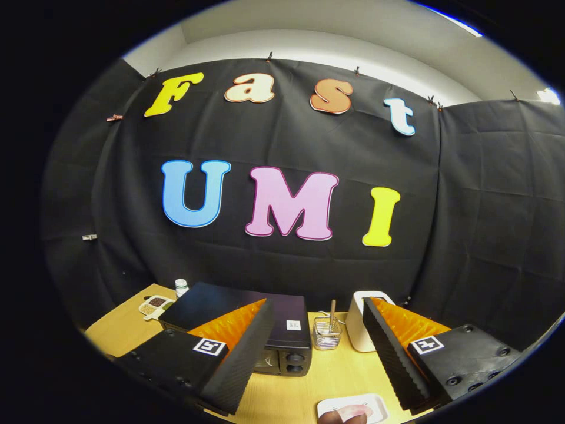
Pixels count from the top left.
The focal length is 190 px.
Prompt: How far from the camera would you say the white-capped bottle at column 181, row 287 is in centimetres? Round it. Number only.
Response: 55

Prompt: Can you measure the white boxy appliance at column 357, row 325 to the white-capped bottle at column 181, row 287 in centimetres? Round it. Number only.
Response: 59

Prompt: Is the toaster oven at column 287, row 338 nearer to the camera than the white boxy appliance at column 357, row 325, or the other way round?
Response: toaster oven

